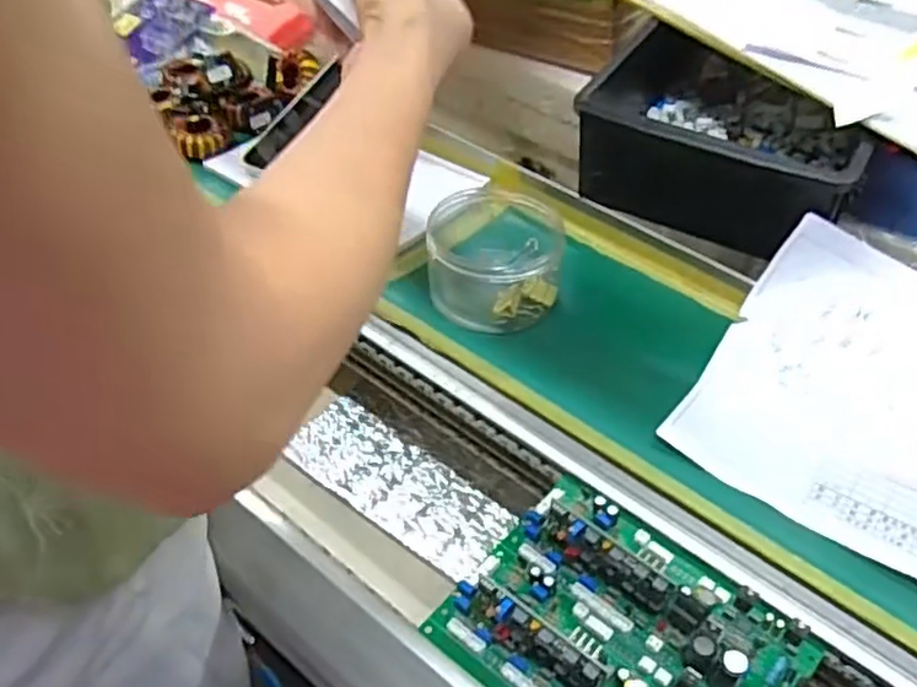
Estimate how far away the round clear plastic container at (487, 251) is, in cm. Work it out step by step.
Edges: (494, 187), (494, 334)
Real size: about 10.6 cm
Apparent size = 334 - 187 = 147 px
Focal length: about 740 px
Depth = focal length * real size / apparent size = 740 * 10.6 / 147 = 53.4 cm
